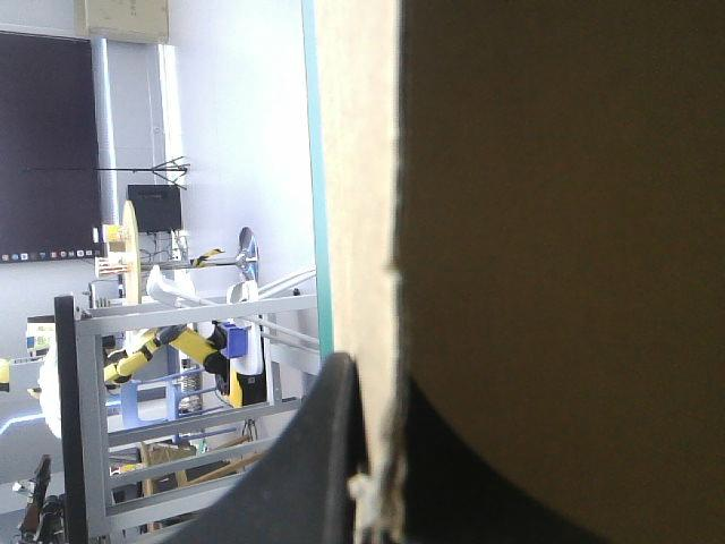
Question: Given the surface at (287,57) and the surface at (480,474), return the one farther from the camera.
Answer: The surface at (287,57).

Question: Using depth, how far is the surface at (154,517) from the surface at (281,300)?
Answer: About 0.77 meters.

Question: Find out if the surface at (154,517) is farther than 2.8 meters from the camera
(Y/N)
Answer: N.

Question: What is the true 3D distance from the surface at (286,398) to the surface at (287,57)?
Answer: About 1.95 meters.

